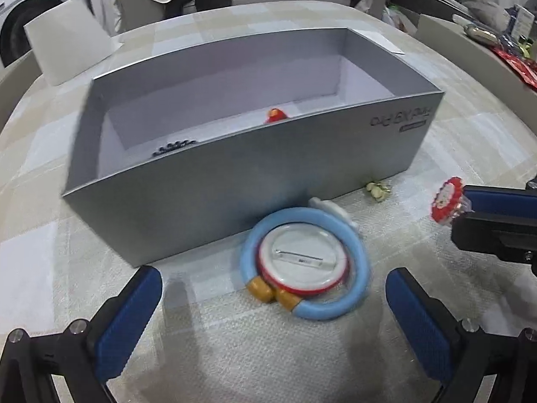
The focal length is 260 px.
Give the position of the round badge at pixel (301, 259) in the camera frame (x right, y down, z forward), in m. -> (0.013, 0.028, 0.117)
